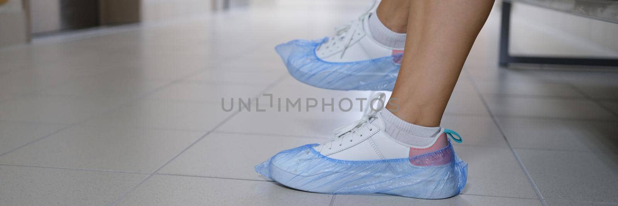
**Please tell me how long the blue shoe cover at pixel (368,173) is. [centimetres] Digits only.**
29.1

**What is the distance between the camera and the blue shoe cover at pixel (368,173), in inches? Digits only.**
46.4

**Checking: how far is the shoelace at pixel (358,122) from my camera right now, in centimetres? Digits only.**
119.7

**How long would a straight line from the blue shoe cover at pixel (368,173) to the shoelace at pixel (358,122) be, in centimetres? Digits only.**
7.4

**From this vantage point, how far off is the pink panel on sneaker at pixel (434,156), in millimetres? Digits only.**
1166

